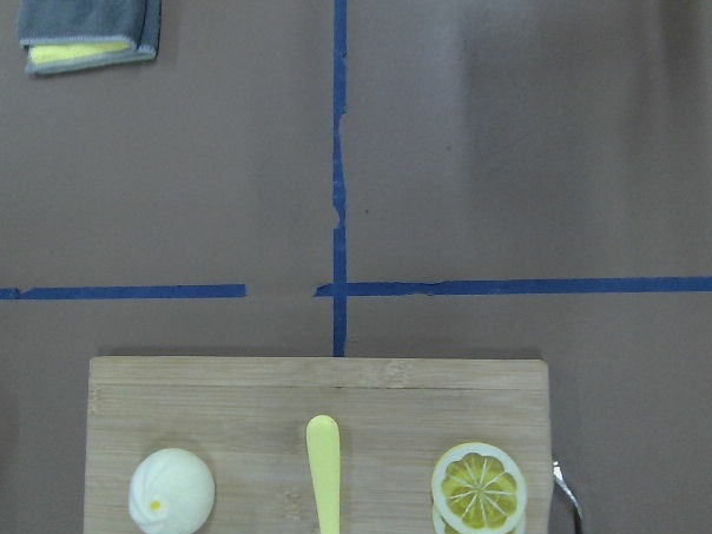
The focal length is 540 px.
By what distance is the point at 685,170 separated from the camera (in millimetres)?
362

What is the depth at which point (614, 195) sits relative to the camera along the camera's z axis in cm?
36.9

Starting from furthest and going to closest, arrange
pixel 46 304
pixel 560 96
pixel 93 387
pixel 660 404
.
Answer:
pixel 46 304, pixel 93 387, pixel 560 96, pixel 660 404

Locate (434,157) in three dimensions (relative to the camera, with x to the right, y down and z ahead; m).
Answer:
(0.057, -0.079, 0.393)

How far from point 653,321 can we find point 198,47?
392 millimetres

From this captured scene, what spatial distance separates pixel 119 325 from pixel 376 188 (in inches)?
8.94

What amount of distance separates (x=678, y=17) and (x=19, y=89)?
516 mm

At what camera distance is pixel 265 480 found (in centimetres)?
37.8

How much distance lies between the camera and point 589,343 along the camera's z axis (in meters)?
0.364

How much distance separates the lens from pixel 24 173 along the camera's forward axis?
45.4cm

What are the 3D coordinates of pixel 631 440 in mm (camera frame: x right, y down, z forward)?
(180, 113, 355)

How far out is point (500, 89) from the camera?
1.275ft

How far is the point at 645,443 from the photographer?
1.158 ft

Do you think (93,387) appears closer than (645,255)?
No

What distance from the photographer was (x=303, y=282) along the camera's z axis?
0.403 metres

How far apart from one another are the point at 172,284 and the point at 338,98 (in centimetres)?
19.1

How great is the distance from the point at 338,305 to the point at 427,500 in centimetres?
14.3

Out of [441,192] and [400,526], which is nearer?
[400,526]

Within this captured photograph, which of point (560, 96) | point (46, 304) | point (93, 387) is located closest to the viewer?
point (560, 96)

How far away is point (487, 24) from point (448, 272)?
183mm

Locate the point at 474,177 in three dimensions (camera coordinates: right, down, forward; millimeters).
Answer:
(84, -64, 387)

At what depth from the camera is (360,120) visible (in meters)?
0.406

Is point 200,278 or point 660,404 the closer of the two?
point 660,404
